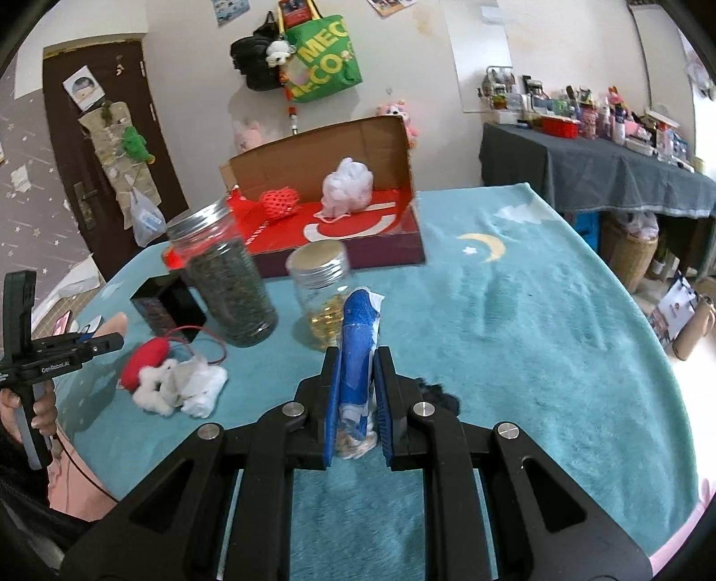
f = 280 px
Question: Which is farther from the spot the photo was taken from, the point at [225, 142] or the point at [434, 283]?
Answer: the point at [225, 142]

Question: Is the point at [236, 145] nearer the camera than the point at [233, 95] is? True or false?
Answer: false

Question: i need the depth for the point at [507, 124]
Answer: 91.8 centimetres

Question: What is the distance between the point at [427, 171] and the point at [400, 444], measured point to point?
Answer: 138.7 centimetres

